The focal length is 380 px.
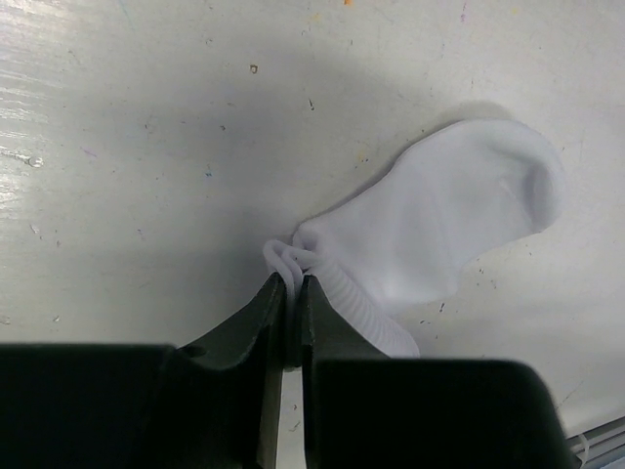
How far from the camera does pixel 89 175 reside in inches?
4.81

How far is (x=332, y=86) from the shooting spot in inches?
5.82

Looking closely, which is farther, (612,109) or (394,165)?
(612,109)

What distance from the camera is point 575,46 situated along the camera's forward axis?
200 mm

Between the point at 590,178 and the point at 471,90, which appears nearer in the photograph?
the point at 471,90

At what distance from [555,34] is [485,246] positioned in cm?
11.4

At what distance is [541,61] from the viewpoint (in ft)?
0.63

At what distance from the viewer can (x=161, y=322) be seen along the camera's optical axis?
152 millimetres

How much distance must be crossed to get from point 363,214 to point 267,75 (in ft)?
0.23

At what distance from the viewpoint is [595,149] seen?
0.24m

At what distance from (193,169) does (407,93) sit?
96 mm

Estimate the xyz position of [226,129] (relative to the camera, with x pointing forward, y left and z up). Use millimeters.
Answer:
(136, 30, 38)

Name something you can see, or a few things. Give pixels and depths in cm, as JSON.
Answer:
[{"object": "plain white ankle sock", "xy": [449, 214], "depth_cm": 19.8}]

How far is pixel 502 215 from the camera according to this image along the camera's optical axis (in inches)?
8.51

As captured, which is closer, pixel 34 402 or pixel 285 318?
pixel 34 402

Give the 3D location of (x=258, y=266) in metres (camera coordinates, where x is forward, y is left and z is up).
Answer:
(0.162, 0.022, -0.012)

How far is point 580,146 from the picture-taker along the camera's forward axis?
0.23 m

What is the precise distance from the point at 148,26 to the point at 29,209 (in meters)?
0.07
